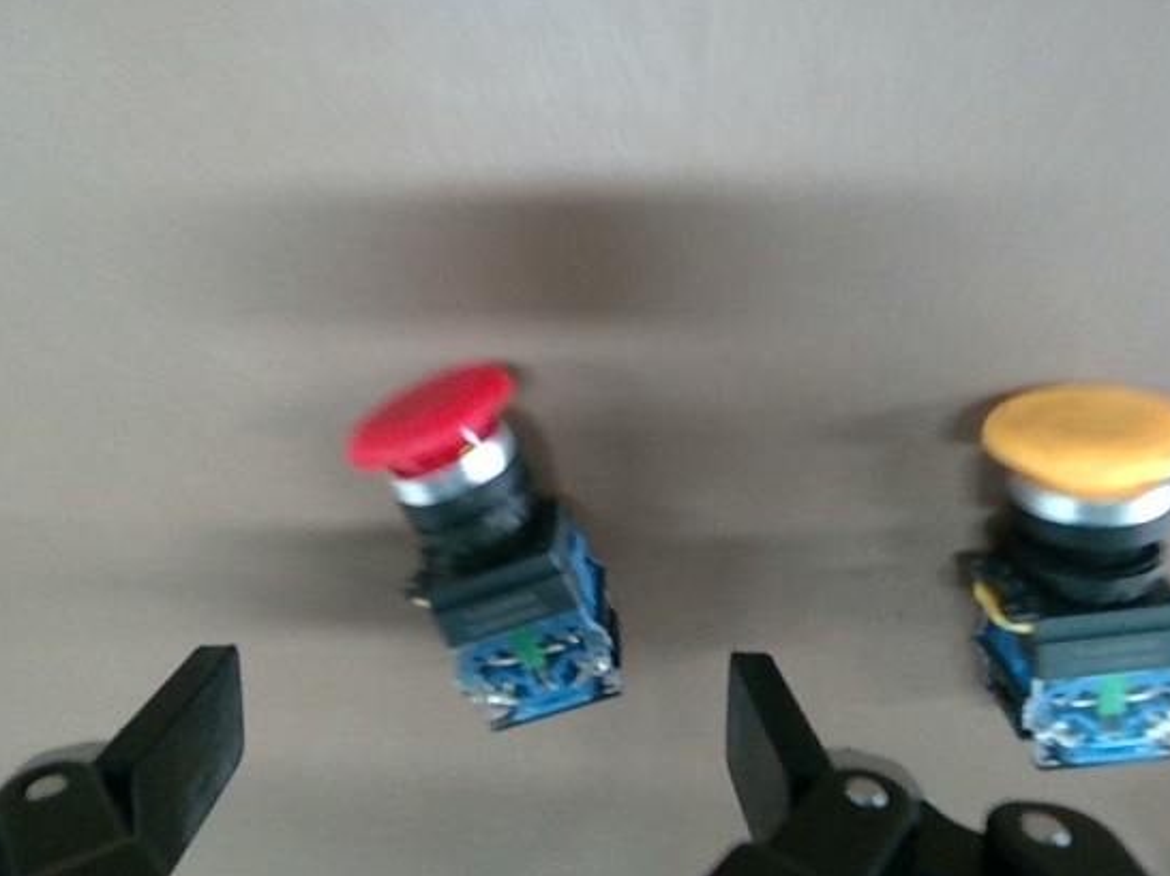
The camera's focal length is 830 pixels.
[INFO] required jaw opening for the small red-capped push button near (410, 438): 3.8 centimetres
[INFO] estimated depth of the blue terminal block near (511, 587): 18.0 centimetres
